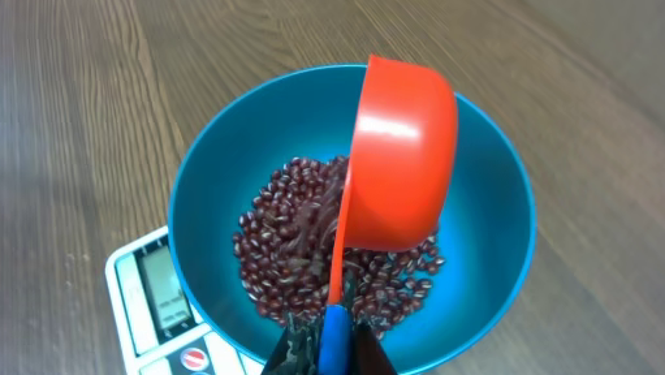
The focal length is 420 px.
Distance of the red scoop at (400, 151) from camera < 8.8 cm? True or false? False.
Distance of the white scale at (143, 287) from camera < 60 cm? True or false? True.
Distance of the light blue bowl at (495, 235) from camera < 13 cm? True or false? False.
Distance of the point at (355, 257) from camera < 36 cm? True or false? True.
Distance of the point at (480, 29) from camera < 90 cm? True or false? True.
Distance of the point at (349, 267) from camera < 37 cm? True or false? True.
